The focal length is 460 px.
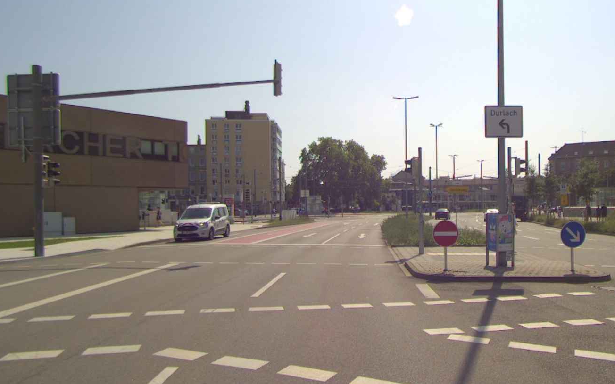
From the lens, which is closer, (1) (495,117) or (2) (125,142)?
(1) (495,117)

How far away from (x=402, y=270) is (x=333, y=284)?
2437mm

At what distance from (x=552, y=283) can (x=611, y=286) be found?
1.09m

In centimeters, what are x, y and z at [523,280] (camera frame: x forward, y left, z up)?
(926, -456, -180)

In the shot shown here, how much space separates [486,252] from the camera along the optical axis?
1417 centimetres

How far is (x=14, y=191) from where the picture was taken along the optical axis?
28.1 meters

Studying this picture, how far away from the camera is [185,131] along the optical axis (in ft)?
116

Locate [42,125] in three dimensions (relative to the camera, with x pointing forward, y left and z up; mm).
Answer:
(17292, 8918, 2173)

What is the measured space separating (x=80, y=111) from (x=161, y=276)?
2415cm

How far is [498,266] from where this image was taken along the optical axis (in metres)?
10.1

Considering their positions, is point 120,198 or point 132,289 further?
point 120,198

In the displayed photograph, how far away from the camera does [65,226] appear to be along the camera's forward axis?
29.3 m

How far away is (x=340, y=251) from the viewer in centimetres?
1489

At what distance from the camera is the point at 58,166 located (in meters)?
29.7

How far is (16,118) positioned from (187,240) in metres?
7.32

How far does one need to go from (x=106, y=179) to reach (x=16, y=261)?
1879 centimetres

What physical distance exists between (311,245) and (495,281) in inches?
374

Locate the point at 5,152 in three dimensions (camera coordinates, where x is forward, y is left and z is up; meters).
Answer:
(27.91, 16.26, 2.00)

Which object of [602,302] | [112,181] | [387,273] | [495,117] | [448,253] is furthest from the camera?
[112,181]

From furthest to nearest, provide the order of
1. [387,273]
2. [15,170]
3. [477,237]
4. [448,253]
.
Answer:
[15,170] → [477,237] → [448,253] → [387,273]

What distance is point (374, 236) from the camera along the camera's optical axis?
22680mm

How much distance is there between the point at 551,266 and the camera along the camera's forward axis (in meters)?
10.1

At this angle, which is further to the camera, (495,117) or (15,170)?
(15,170)
